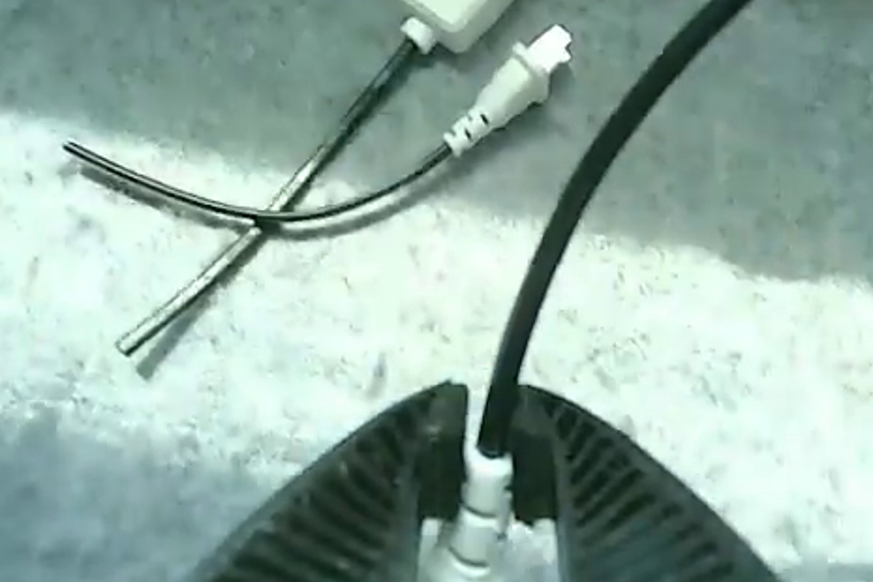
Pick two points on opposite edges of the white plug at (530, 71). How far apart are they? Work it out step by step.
True size: about 5.0 cm
Edges: (471, 148), (564, 28)
Size in the image = sqrt((564 - 471)^2 + (148 - 28)^2) = 152 px
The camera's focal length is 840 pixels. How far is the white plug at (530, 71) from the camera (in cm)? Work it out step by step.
Depth = focal length * true size / size in the image = 840 * 5.0 / 152 = 27.6 cm
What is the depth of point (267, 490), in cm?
24.4
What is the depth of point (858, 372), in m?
0.263
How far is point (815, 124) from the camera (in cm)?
28.6
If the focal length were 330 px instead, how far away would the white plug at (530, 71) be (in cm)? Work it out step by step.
Depth = focal length * true size / size in the image = 330 * 5.0 / 152 = 10.9 cm
